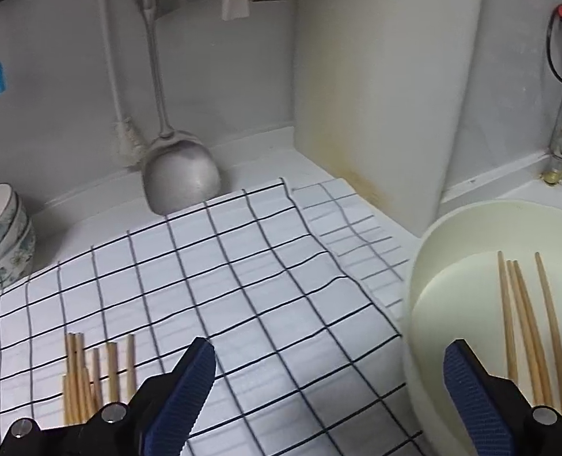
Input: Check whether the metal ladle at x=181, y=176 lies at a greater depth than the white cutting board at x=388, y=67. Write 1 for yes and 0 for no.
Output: 1
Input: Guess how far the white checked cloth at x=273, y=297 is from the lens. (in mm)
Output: approximately 316 millimetres
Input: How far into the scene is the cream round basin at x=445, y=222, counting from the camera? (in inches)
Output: approximately 10.5 inches
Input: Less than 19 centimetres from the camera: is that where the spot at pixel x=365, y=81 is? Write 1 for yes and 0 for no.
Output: 0
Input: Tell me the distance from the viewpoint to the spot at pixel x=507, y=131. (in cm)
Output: approximately 37.4 centimetres
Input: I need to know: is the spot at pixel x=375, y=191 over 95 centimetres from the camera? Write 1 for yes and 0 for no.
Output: 0
